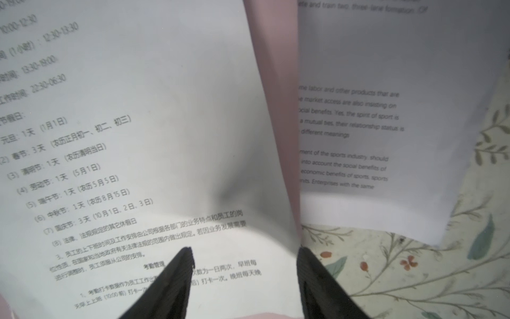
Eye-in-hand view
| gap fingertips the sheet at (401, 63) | 13.9 cm |
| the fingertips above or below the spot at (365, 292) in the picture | above |
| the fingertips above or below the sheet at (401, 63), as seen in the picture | below |
